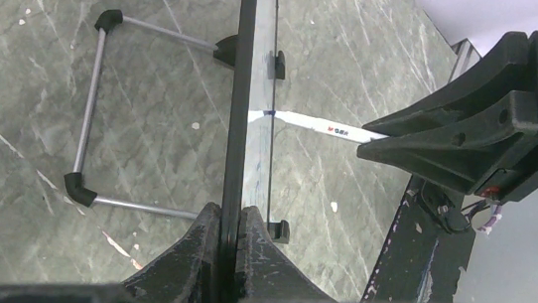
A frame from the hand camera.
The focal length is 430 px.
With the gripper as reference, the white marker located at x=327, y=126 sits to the right.
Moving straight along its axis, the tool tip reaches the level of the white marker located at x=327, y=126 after 12.9 cm.
